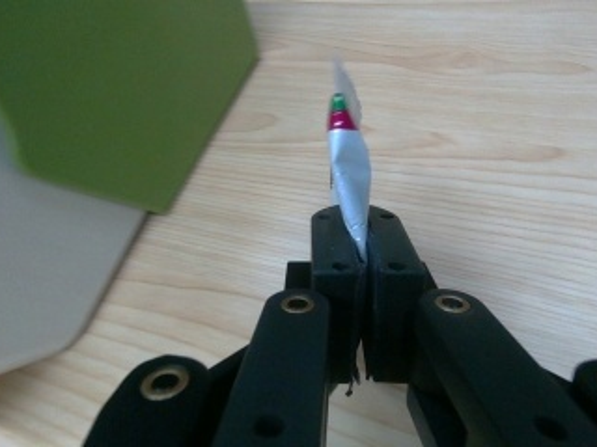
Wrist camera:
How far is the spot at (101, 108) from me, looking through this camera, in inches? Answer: 5.7
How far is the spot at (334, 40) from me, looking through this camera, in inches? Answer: 9.5
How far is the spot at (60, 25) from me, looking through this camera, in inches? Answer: 4.9
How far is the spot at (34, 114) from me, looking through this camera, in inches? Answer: 4.8
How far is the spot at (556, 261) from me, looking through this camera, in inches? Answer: 5.7
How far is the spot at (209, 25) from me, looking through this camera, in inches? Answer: 7.5
